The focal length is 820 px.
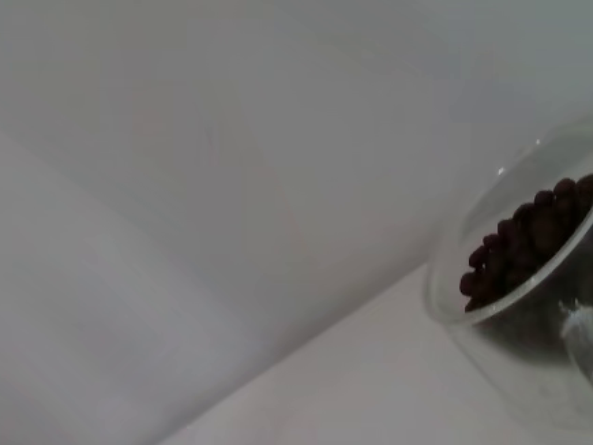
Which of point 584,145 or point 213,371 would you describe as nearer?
point 584,145

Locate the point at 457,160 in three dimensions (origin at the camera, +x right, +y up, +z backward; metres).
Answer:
(0.088, 0.034, -0.455)

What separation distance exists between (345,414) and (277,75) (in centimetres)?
18.8

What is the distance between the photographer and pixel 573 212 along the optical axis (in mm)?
258

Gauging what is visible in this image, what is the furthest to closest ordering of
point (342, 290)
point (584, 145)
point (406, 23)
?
point (342, 290)
point (406, 23)
point (584, 145)

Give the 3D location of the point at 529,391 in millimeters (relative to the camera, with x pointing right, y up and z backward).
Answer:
(83, -60, -297)

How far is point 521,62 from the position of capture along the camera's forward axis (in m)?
0.415

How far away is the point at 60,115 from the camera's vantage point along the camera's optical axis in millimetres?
496

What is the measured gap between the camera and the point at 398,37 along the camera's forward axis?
1.394 feet

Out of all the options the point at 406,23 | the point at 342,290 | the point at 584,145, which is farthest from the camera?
the point at 342,290

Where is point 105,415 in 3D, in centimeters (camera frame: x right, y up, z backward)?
(-15.6, -15.8, -67.5)

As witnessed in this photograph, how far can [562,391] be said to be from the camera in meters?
0.272

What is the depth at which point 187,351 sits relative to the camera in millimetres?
603

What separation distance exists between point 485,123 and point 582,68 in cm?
5.4

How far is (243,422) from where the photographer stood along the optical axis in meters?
0.569

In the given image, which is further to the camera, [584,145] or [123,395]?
[123,395]

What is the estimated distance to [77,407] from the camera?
26.44 inches

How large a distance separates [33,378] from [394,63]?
40.0 centimetres

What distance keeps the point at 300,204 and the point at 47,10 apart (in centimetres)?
18.0

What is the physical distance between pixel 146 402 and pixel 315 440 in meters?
0.234

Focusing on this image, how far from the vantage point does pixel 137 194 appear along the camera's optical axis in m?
0.520

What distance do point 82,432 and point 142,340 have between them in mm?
142
